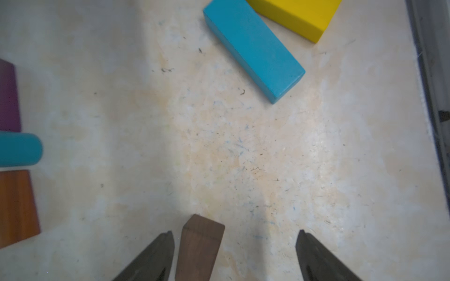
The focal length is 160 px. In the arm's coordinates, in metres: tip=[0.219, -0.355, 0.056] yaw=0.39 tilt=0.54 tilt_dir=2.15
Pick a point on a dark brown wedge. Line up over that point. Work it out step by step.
Dark brown wedge: pixel (199, 251)
Going straight down, the gripper lands at: (235, 217)
Error right in the image ~ -0.022 m
Error up in the image ~ -0.012 m
Image right, in the arm's axes = (cos(yaw), sin(yaw)) = (cos(0.39), sin(0.39)) = (0.925, 0.380)
Image up, in the arm's axes = (-sin(yaw), cos(yaw)) = (-0.380, 0.925)
Move = error right * image right + error up * image up = -0.022 * (0.925, 0.380) + (-0.012) * (-0.380, 0.925) = (-0.016, -0.019) m
Target = tip + move = (0.219, -0.355) + (-0.016, -0.019) = (0.203, -0.374) m
Length of the move = sqrt((-0.016)**2 + (-0.019)**2) = 0.025 m
Already lined up (within 0.02 m)? 0.025 >= 0.02, so no
